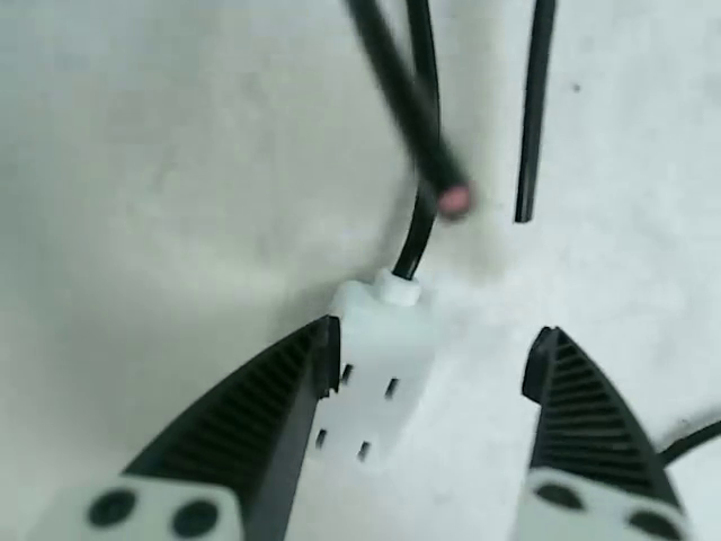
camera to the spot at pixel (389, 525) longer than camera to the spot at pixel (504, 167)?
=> yes
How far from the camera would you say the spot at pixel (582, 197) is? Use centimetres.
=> 12.9 cm
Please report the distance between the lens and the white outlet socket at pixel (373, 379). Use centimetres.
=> 13.7 cm
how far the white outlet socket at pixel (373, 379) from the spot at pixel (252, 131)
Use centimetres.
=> 7.1 cm
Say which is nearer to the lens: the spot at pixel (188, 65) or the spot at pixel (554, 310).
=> the spot at pixel (188, 65)
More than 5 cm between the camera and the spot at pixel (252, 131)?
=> yes
